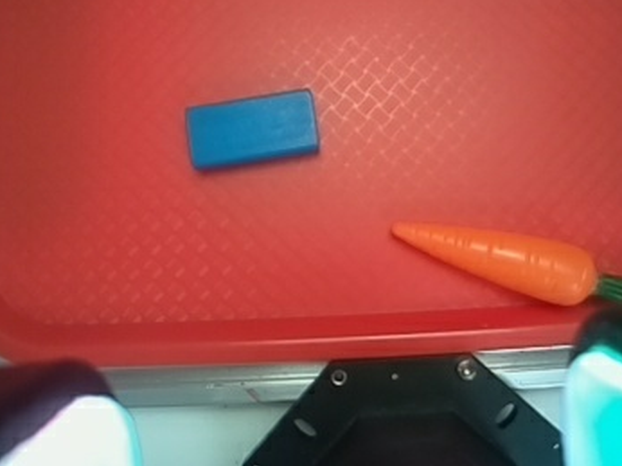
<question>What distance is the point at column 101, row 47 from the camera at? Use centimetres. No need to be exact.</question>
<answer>Along the camera's viewing axis, the point at column 101, row 47 is 30 cm out.</answer>
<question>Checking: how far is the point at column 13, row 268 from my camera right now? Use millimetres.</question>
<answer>In camera coordinates, the point at column 13, row 268 has a depth of 302 mm.</answer>
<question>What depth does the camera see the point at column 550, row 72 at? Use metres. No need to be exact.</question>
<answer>The estimated depth of the point at column 550, row 72 from the camera is 0.29 m.</answer>
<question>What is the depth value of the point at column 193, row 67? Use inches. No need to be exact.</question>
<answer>The distance between the lens and the point at column 193, row 67 is 12 in.</answer>
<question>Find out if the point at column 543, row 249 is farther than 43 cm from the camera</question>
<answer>No</answer>
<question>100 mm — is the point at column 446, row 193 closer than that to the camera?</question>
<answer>No</answer>
